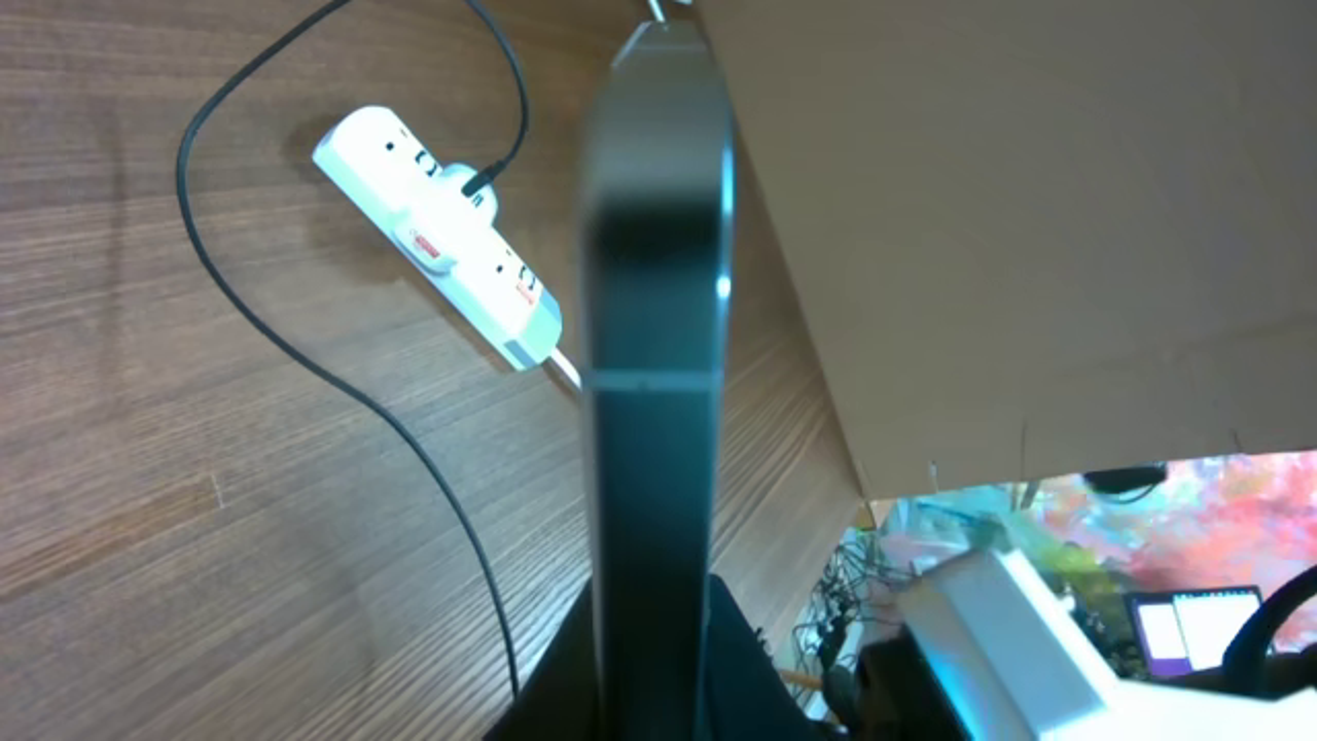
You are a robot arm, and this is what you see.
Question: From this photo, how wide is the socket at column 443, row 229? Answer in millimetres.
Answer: Approx. 71 millimetres

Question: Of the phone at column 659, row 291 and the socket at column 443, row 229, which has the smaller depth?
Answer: The phone

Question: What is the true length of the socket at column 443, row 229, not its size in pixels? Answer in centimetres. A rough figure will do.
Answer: Approx. 20 centimetres

